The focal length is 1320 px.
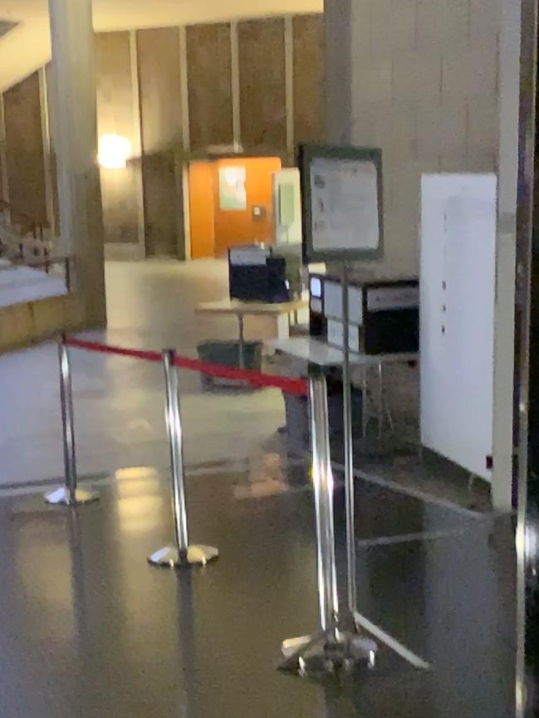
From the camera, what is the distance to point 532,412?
2204 millimetres

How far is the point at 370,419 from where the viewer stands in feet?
15.4

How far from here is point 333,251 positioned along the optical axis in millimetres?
4653

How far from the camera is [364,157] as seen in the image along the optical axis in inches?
182

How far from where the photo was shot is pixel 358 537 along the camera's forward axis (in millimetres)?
4663
